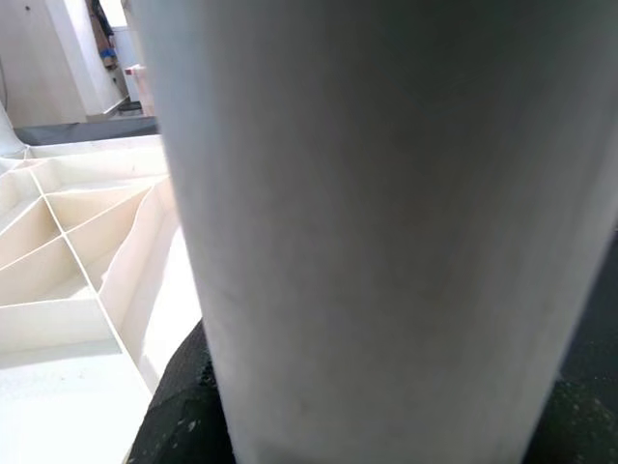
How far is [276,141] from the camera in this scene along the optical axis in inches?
1.66

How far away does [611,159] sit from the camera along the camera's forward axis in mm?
45

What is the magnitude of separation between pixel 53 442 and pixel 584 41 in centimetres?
21.5

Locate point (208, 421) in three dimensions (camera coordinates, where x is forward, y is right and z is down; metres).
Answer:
(0.061, -0.016, 0.030)

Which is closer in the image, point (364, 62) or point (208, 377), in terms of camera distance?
point (364, 62)

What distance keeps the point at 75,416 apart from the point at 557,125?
210 millimetres

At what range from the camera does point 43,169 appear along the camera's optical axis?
397 millimetres

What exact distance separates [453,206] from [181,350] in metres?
0.053

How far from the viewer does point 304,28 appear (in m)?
0.037

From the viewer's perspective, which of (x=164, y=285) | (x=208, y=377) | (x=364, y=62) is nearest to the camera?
(x=364, y=62)

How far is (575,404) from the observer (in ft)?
0.205

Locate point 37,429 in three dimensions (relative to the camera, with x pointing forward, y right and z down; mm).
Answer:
(170, -118, 87)

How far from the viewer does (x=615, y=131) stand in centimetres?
4.3

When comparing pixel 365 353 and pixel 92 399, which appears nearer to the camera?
pixel 365 353

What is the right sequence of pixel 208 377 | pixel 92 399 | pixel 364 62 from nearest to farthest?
pixel 364 62
pixel 208 377
pixel 92 399

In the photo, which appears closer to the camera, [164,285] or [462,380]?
[462,380]

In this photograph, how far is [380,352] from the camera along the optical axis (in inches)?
2.00

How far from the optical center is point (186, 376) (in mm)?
65

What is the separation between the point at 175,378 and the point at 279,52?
0.174 ft

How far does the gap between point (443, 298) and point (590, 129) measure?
0.024m

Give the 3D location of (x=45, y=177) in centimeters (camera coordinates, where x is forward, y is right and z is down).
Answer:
(38.8, -26.2, -5.1)

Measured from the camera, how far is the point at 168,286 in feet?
0.833

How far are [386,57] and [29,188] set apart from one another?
432 mm
